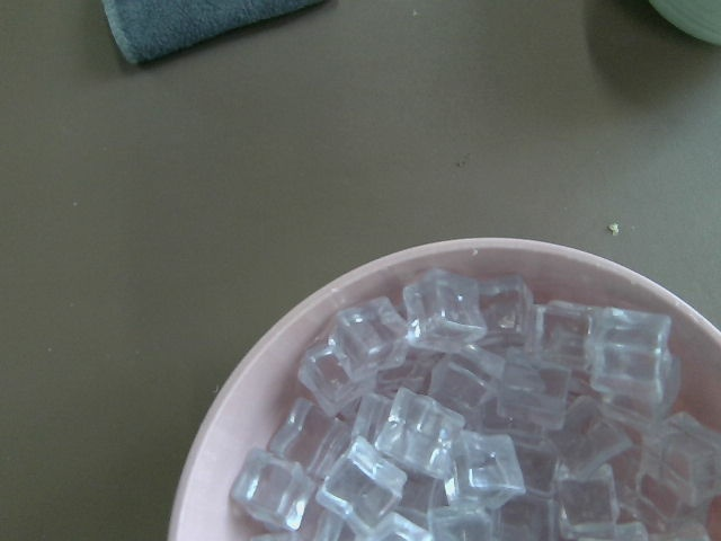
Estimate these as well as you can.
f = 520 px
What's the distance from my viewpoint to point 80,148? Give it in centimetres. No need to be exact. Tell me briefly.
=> The range from the camera to point 80,148 is 28 cm.
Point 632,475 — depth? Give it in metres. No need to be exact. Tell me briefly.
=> Seen from the camera, point 632,475 lies at a depth of 0.19 m.
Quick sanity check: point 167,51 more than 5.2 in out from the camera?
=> Yes
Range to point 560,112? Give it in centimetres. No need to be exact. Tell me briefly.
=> The distance from the camera to point 560,112 is 28 cm.
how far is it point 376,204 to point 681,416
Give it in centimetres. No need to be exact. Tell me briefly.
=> As the crow flies, point 376,204 to point 681,416 is 16 cm.
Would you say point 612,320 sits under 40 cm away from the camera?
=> Yes
